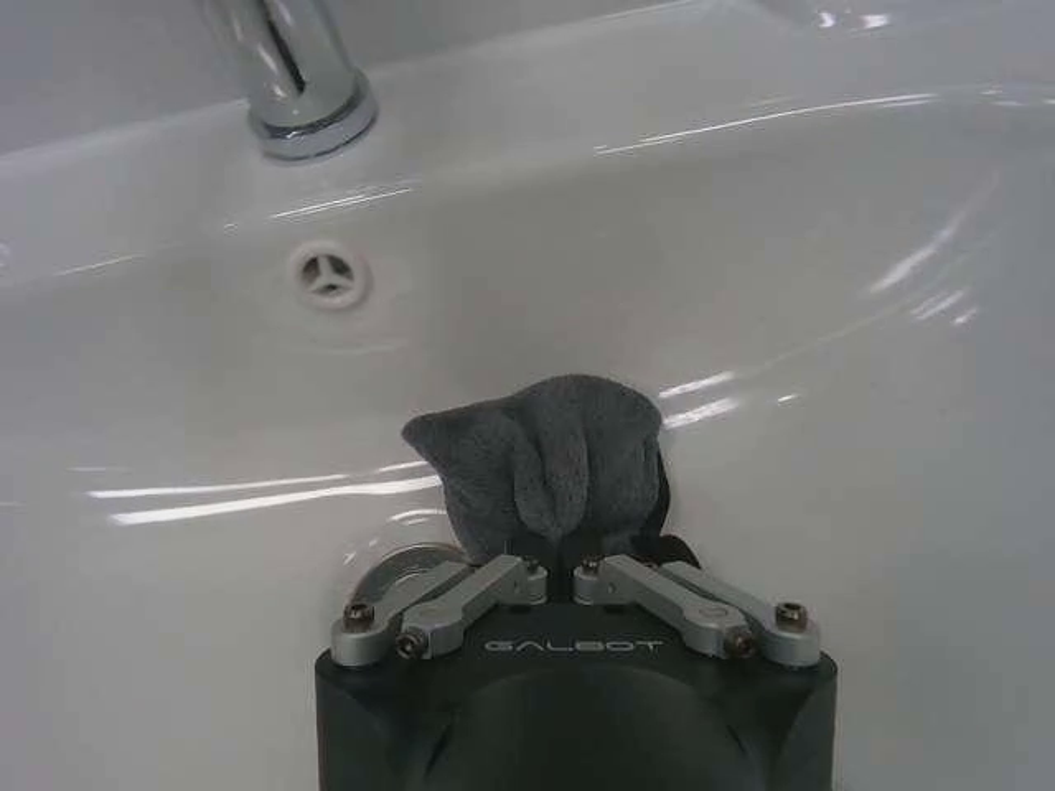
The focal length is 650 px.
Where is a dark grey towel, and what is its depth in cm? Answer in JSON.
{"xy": [551, 460], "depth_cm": 20.7}
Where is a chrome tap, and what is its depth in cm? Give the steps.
Pixel: (314, 102)
Edges: (244, 85), (342, 45)
Size in the image = √((342 − 244)² + (85 − 45)²) = 106 px
True size ≈ 3.7 cm
Distance from the camera = focal length × true size / size in the image = 650 × 3.7 / 106 = 22.7 cm
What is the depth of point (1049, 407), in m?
0.221
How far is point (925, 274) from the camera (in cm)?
22.5
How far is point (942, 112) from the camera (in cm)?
20.4
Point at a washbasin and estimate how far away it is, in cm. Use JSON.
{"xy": [808, 259], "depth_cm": 22.8}
